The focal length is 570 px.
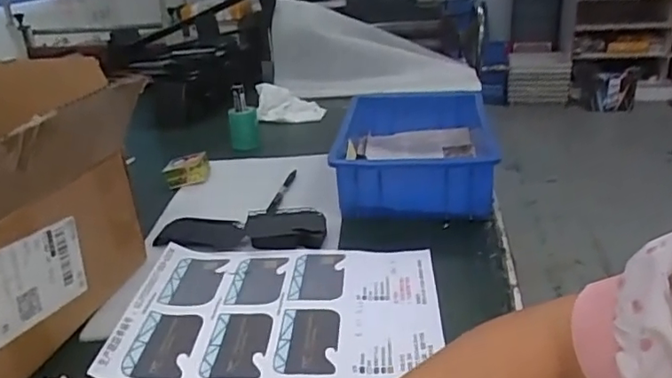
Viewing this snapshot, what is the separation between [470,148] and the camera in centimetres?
86.8

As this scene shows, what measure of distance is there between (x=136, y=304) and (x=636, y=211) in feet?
6.459

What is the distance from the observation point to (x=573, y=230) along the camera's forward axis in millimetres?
2001

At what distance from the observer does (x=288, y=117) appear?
1.112 m

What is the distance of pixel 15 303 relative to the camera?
474mm

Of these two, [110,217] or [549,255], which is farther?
[549,255]

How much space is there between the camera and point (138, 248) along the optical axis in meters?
0.653

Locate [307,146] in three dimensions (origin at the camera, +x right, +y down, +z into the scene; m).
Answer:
(-0.053, -0.079, 1.075)

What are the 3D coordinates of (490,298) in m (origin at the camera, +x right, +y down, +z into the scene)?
(0.167, 0.119, 0.618)

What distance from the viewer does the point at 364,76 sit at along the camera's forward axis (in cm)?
131.7

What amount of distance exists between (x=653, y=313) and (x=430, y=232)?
0.398m

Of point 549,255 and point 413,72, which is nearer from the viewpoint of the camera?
point 413,72

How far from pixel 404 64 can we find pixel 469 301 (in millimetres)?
807

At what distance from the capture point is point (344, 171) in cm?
67.7

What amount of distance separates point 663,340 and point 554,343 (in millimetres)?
76

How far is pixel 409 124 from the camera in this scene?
0.914 meters

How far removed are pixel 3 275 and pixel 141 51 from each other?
47.27 inches

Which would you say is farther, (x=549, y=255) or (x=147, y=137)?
(x=549, y=255)

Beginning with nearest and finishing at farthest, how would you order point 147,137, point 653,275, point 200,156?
point 653,275
point 200,156
point 147,137

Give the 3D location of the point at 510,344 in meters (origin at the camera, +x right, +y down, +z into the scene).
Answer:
(0.110, 0.098, 0.359)

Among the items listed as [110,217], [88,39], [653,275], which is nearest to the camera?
[653,275]

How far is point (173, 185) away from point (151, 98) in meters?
0.327

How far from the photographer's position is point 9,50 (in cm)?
226.1
